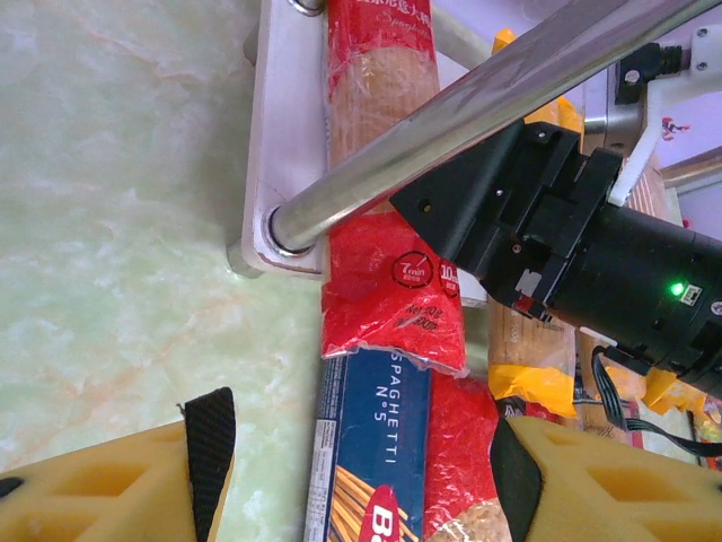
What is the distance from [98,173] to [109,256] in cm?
4.8

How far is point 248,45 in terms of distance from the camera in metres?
0.318

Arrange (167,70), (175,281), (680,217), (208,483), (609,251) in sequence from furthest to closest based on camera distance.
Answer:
(680,217), (167,70), (175,281), (609,251), (208,483)

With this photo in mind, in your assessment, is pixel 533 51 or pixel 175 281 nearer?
pixel 533 51

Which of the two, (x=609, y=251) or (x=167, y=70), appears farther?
(x=167, y=70)

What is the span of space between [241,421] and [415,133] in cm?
19.7

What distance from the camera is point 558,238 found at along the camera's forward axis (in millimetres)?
162

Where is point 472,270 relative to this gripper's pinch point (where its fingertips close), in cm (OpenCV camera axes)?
(4.1, -3.0, 7.4)

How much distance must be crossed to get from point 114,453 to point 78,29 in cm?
28.0

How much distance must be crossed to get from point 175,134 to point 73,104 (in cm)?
5.4

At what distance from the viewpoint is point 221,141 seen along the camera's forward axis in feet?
0.961

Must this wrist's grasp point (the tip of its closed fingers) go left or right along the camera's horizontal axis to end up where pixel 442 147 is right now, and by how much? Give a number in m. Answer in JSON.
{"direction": "right", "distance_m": 0.024}

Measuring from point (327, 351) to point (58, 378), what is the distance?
133 millimetres

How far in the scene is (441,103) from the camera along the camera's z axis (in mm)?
135

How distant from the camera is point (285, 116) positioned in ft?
0.810

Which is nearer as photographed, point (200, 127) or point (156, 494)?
point (156, 494)

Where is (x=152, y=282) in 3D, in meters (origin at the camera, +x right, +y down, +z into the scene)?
(-0.117, 0.007, 0.248)

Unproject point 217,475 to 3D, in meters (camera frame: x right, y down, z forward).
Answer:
(-0.028, 0.041, 0.087)

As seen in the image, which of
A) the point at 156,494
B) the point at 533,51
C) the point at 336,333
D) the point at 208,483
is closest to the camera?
the point at 156,494

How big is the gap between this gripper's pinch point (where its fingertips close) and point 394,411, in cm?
19.7

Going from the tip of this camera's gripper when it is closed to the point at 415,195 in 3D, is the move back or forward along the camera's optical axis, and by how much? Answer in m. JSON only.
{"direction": "forward", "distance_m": 0.082}

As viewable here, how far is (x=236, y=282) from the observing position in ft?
0.908

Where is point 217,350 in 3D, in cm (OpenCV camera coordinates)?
(-8.5, 4.7, 26.0)

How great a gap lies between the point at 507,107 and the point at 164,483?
0.371 ft

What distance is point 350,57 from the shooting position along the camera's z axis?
0.832 feet

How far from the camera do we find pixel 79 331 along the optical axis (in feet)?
0.729

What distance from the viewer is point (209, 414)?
0.273 ft
